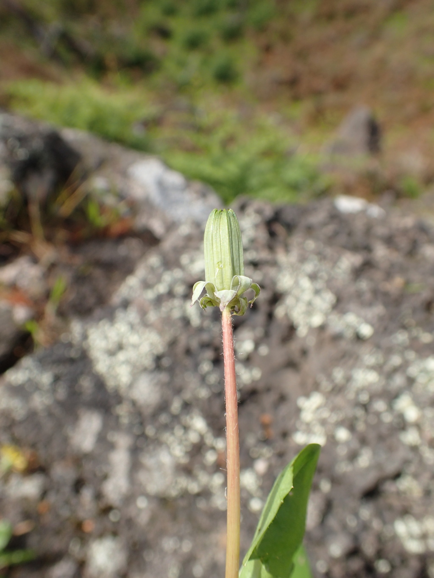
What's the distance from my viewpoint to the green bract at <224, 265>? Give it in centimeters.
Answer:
That's 9.3 centimeters.
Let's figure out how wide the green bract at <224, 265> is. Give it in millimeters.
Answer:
It's about 7 millimeters across.
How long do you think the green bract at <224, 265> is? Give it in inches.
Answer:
Somewhere around 0.7 inches.
